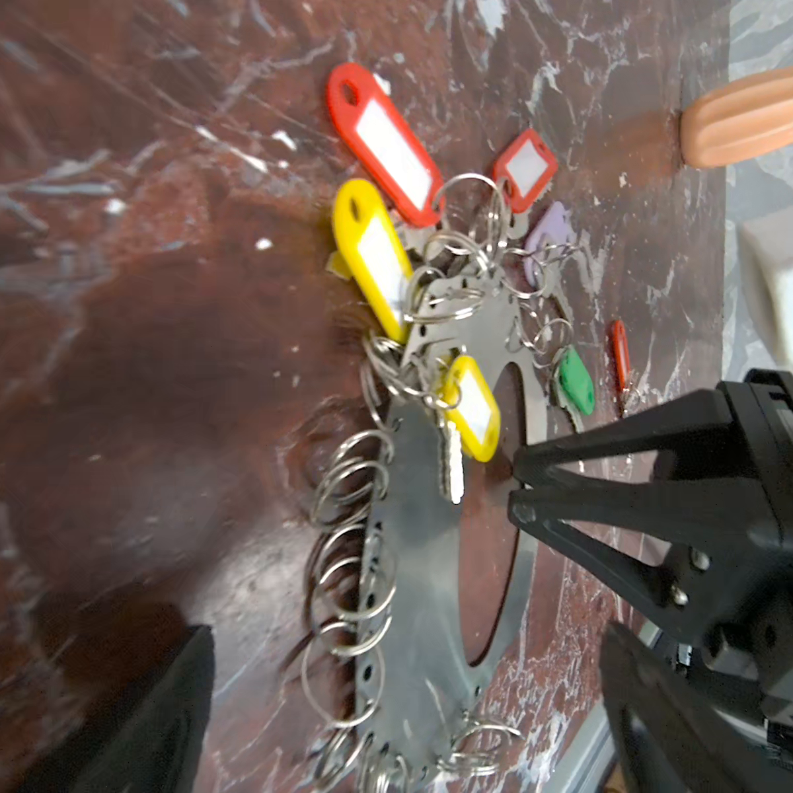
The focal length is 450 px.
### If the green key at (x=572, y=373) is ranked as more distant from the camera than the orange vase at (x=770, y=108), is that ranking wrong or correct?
wrong

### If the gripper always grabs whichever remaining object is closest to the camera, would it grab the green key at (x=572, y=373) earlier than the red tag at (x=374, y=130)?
no

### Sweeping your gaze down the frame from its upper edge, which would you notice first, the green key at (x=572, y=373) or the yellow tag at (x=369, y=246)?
the yellow tag

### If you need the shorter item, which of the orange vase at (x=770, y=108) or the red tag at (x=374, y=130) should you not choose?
the orange vase

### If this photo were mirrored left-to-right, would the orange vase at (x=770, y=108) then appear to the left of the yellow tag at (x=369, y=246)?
yes

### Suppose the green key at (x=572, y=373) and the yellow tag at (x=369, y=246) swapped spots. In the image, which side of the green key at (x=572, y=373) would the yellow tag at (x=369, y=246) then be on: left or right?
right

